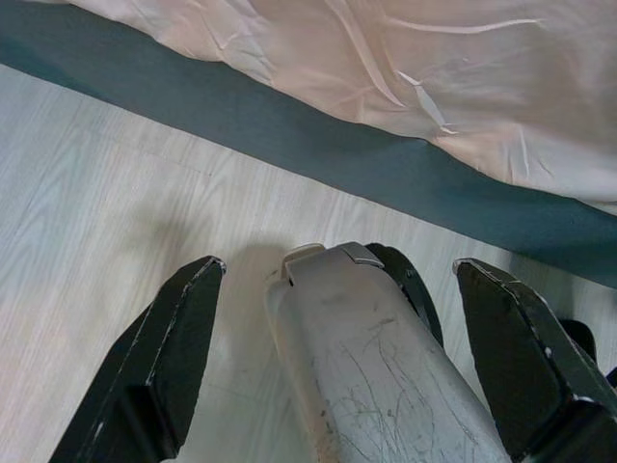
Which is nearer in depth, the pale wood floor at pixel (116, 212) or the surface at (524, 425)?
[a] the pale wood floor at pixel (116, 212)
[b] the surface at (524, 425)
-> b
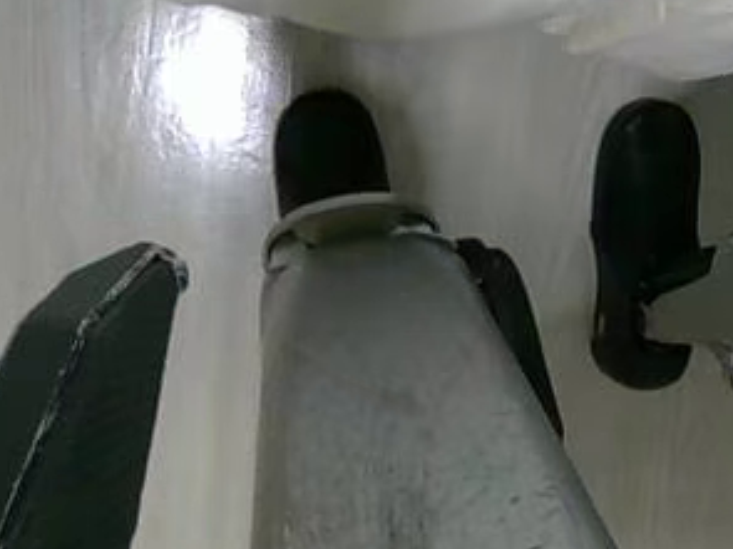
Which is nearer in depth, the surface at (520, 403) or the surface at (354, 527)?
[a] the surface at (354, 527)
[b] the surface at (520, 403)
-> a
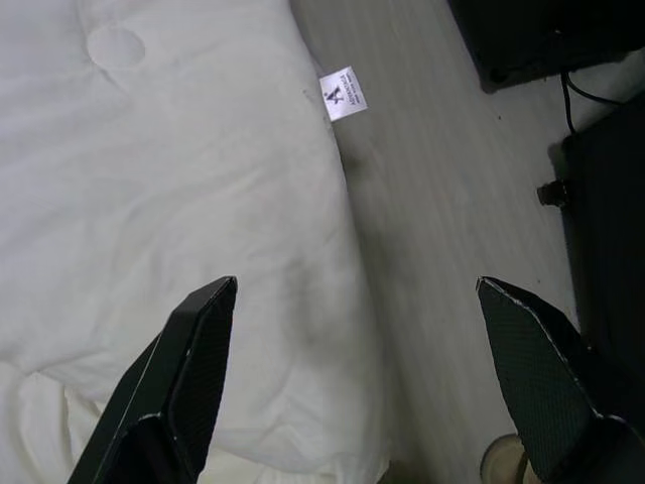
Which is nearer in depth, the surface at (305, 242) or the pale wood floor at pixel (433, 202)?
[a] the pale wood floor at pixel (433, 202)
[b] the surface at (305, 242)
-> b
